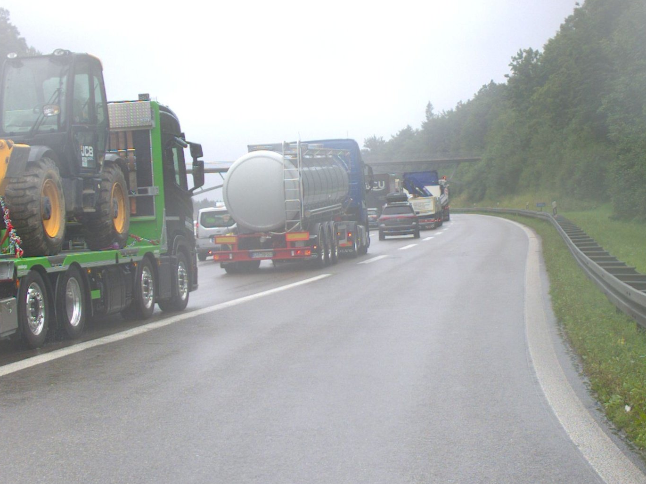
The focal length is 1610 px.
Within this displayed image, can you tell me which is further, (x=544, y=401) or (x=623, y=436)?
(x=544, y=401)

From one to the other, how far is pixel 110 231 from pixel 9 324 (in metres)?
4.54

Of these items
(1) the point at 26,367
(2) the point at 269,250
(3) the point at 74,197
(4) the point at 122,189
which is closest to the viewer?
(1) the point at 26,367

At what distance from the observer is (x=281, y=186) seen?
129 ft

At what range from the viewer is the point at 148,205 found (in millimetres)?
23596

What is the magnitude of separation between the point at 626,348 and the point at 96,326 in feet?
25.6

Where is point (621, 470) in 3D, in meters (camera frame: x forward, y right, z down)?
(9.53, 1.75, 1.33)

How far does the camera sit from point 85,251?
19.5 meters

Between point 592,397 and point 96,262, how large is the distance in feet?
27.3

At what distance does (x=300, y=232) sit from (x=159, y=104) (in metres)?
15.8

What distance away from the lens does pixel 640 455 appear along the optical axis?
1008 cm

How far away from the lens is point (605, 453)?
1011 cm

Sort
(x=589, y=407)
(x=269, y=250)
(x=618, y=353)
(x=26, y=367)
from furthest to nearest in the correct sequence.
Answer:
(x=269, y=250) > (x=26, y=367) > (x=618, y=353) > (x=589, y=407)

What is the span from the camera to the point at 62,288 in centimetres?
1829

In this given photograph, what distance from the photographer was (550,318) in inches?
865

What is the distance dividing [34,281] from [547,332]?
20.2ft

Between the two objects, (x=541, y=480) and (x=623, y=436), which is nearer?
(x=541, y=480)

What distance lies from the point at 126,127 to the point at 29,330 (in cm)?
676

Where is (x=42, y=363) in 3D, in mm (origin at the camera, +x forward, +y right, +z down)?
(15964, -2785, 1199)

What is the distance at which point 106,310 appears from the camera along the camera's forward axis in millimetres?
20496

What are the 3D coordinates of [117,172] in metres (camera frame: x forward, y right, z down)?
(21.36, -2.73, -0.92)

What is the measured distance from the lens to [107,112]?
20.8 meters

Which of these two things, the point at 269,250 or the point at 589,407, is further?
the point at 269,250
